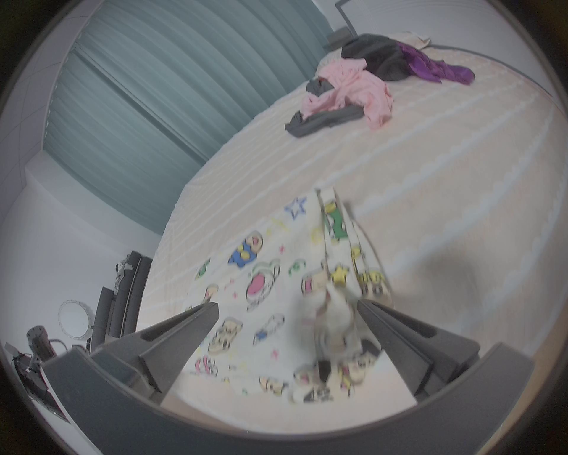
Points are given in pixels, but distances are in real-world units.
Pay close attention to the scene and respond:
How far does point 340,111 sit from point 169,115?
1.59 metres

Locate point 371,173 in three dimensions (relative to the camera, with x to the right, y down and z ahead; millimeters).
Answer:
(120, -75, 185)

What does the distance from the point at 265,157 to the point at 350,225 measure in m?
0.36

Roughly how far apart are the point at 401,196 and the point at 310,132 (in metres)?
0.28

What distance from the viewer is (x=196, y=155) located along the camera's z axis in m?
1.36

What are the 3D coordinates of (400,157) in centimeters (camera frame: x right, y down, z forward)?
(16.0, -9.7, 16.7)

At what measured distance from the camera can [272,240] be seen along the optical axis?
189 mm

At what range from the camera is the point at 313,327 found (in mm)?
111

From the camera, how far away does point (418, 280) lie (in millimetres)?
103

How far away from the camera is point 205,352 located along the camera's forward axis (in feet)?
0.47

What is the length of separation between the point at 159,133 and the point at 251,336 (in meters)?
1.83

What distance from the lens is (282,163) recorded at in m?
0.34

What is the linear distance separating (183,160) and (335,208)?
1.77m

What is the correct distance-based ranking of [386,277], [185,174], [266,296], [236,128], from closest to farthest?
1. [386,277]
2. [266,296]
3. [236,128]
4. [185,174]

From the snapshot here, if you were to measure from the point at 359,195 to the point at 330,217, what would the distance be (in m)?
0.06

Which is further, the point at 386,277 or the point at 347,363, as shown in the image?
the point at 386,277

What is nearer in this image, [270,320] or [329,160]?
[270,320]

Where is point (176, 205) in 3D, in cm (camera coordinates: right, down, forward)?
(-88.5, -19.1, 110.1)

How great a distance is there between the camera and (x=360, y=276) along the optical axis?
12.2cm

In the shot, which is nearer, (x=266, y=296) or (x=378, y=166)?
(x=266, y=296)

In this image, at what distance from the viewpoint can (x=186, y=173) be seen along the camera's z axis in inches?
57.67

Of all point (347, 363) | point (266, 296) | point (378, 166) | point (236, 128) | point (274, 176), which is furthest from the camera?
point (236, 128)

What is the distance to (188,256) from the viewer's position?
41.5 centimetres
